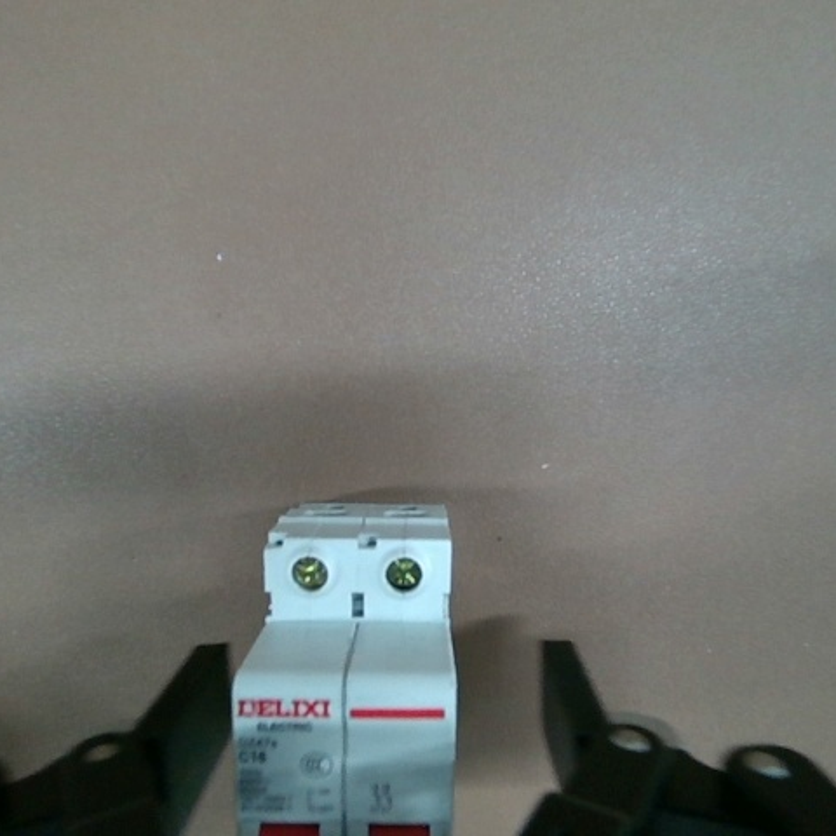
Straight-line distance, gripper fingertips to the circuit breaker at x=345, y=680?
I'd put it at 5.6 centimeters.
